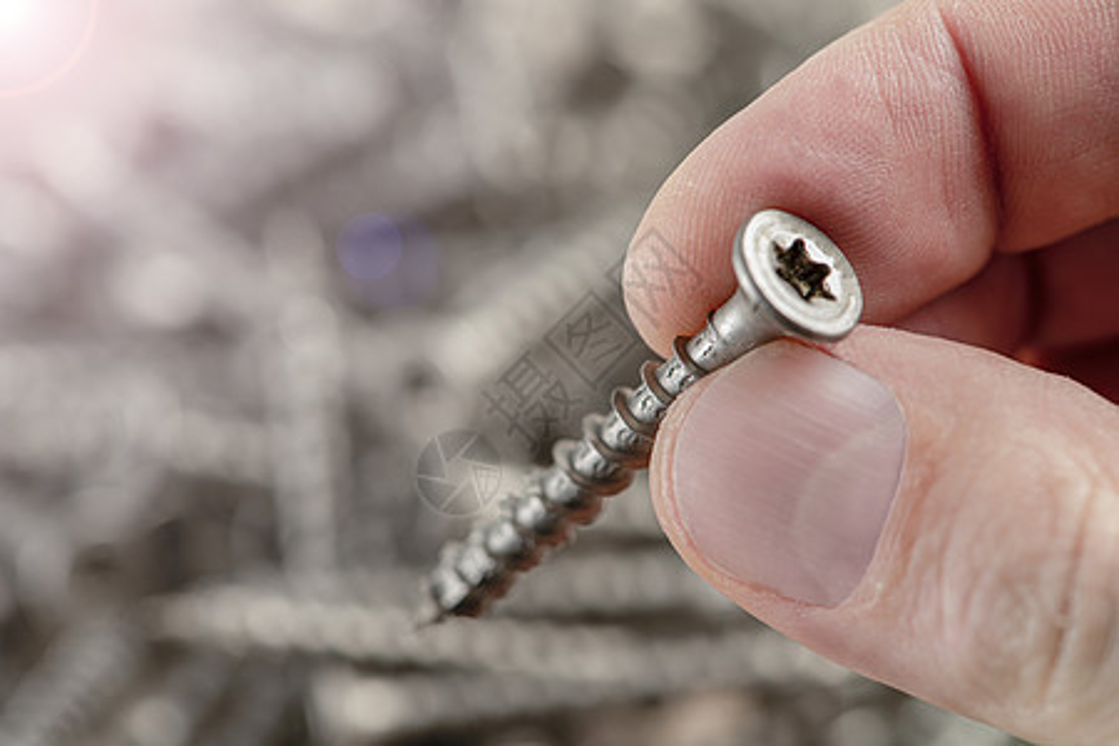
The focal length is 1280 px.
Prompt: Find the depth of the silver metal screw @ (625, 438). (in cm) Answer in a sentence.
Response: From where the picture was taken, the silver metal screw @ (625, 438) is about 8.1 cm away.

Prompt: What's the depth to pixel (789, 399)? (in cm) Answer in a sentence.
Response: The depth at pixel (789, 399) is 7.5 cm.

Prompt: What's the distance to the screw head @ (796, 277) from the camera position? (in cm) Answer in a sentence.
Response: The z-distance from the camera to the screw head @ (796, 277) is 7.5 cm.

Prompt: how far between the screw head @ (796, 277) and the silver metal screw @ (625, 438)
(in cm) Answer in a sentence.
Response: The straight-line distance between the screw head @ (796, 277) and the silver metal screw @ (625, 438) is 1.5 cm.

